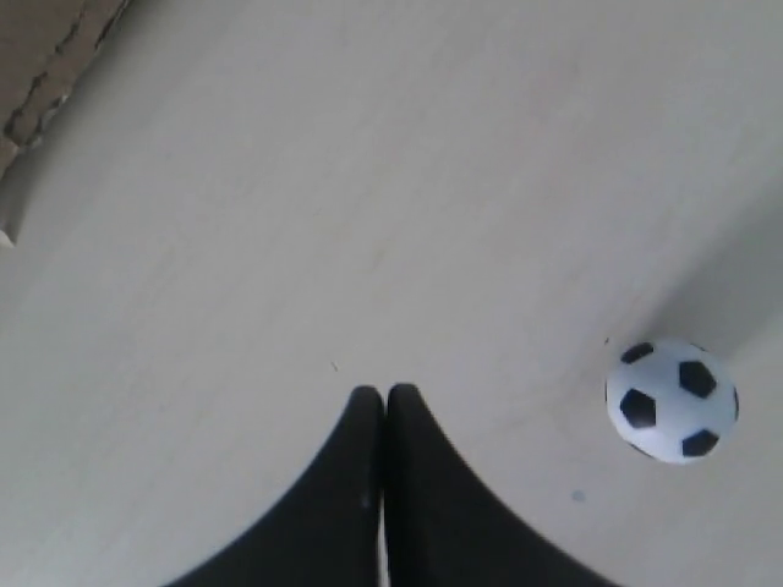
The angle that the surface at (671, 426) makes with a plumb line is 74°.
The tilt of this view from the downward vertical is 12°.
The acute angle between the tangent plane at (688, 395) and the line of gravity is 62°.
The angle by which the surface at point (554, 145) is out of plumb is 90°.
